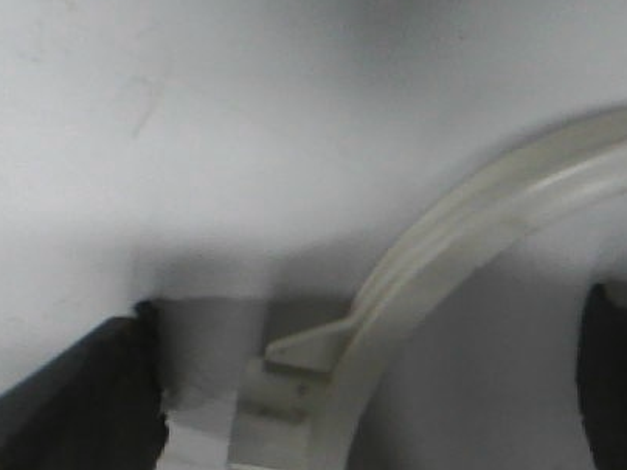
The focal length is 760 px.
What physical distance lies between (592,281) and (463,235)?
0.03m

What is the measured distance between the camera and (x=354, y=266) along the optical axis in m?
0.13

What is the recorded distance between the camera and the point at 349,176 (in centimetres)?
12.2

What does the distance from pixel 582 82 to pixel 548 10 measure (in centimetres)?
1.2

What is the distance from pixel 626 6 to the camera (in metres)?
0.11

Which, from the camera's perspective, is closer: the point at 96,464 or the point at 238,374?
the point at 96,464

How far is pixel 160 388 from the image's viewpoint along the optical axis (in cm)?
13.2

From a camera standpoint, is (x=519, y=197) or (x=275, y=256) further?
(x=275, y=256)

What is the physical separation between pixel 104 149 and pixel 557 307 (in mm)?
79

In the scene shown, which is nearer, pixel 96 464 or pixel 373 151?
pixel 96 464

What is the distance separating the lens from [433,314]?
127 millimetres

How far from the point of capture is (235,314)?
13.1 centimetres

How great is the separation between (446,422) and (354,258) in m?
0.03

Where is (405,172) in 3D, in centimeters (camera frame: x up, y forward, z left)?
(1.0, 12.1, -1.5)

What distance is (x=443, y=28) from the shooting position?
114 mm

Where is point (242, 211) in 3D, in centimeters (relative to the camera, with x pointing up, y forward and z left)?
(0.4, 12.6, 1.2)

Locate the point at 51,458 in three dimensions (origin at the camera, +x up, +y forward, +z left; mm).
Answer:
(-24, 87, 28)

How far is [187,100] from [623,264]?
75mm

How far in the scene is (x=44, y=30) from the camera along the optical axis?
12.1 cm

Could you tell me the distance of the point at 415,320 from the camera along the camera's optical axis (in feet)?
0.37

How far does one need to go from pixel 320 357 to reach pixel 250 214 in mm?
26
